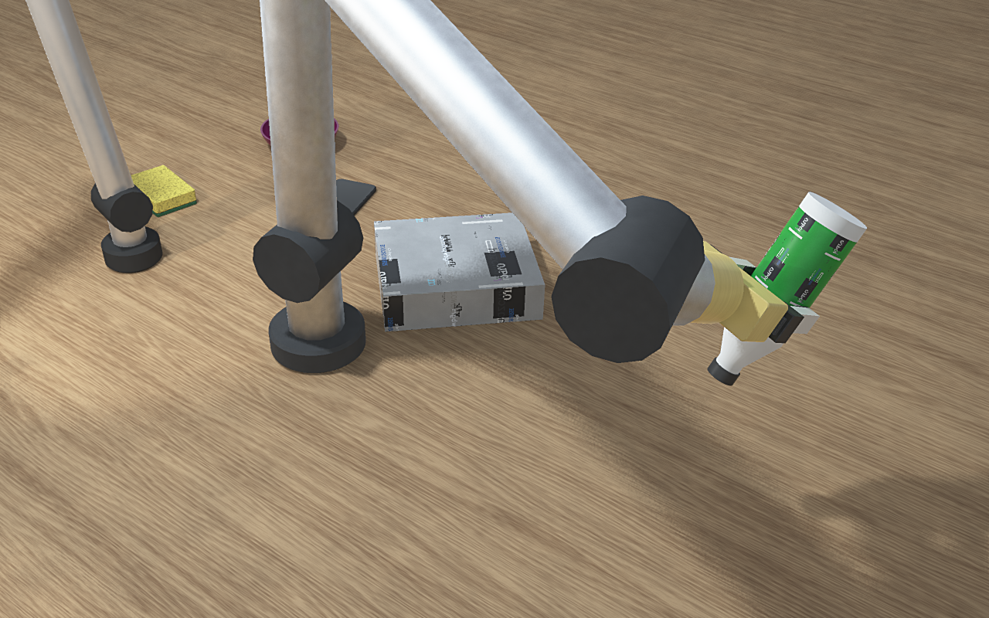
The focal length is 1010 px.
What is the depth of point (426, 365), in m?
1.264
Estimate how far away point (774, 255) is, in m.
0.949
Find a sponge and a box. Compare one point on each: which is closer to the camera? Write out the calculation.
Sponge: at (164, 190), depth: about 154.7 cm
Box: at (457, 272), depth: about 133.0 cm
Comparison: 133.0 < 154.7
Answer: box
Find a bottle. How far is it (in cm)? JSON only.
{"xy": [794, 273], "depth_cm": 93.5}
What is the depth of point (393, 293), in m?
1.288
